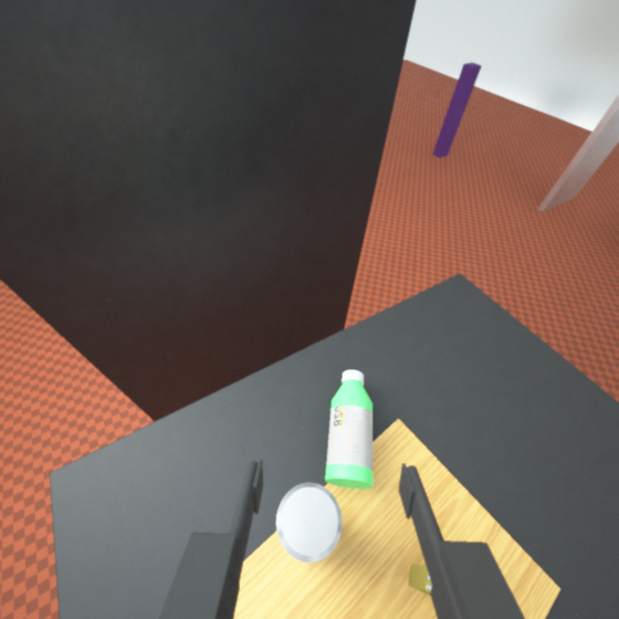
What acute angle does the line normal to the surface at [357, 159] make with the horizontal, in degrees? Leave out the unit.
0
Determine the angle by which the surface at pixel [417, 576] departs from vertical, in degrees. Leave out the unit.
0
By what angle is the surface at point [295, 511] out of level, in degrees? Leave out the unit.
0
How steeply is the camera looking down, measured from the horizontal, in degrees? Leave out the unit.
52
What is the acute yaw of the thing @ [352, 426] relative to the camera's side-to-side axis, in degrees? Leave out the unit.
83
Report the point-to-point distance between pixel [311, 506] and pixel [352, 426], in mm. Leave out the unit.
131
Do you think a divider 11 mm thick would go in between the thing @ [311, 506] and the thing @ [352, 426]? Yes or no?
Yes.
